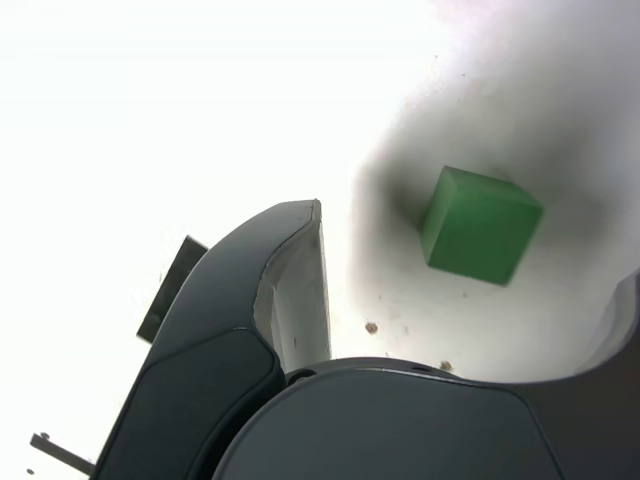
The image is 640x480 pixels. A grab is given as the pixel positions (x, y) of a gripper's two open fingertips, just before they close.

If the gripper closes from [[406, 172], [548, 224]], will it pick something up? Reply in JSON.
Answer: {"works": true}

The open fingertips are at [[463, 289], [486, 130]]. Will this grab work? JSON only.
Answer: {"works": true}

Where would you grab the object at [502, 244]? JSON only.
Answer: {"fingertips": [[390, 195], [550, 237]]}

